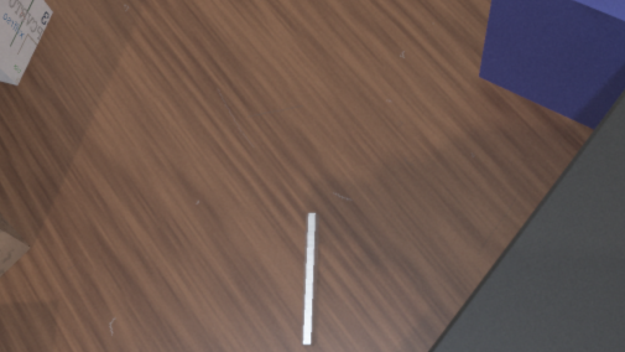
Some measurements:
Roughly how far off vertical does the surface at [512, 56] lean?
0°

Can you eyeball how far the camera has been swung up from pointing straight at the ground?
23°

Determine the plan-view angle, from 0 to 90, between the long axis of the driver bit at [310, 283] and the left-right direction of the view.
88°

